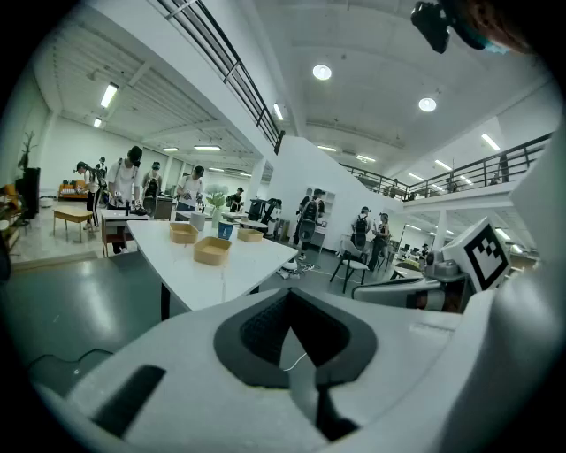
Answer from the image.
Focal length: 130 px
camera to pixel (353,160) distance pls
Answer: approximately 4.84m
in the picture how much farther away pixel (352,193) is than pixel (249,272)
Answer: approximately 3.56m
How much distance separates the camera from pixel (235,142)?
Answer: approximately 3.54m
